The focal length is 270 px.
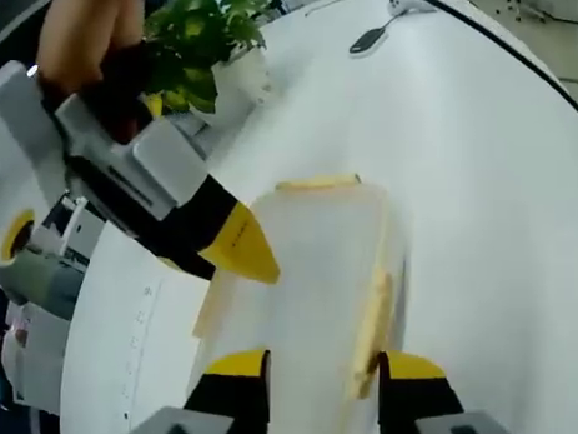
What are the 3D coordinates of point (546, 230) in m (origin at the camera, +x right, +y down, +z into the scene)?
(0.191, 0.007, 0.126)

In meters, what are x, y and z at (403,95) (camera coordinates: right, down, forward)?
(0.143, -0.160, 0.292)

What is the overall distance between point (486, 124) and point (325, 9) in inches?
42.14

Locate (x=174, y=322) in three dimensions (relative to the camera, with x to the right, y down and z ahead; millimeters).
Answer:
(-154, 132, 301)

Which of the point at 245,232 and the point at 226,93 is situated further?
the point at 226,93

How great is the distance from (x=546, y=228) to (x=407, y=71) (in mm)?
295

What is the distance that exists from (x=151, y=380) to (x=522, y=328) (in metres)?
0.408

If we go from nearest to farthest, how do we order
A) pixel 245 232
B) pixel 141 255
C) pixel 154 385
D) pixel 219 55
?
pixel 245 232 < pixel 154 385 < pixel 219 55 < pixel 141 255

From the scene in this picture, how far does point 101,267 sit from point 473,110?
0.881 m

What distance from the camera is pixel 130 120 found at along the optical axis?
83 millimetres

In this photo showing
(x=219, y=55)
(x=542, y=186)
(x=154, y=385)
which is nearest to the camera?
(x=542, y=186)

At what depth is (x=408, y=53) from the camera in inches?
13.64

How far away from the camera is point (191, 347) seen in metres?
0.262

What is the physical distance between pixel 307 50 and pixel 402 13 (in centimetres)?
26.7

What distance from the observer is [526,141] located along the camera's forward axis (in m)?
0.166

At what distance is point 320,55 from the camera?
51.5 centimetres

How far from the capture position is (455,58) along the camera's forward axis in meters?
0.282

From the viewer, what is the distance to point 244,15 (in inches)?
14.85

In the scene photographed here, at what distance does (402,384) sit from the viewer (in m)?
0.071

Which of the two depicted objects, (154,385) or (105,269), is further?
(105,269)

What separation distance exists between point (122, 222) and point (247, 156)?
0.297 meters

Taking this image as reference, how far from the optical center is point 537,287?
0.115 m

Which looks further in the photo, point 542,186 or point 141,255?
point 141,255
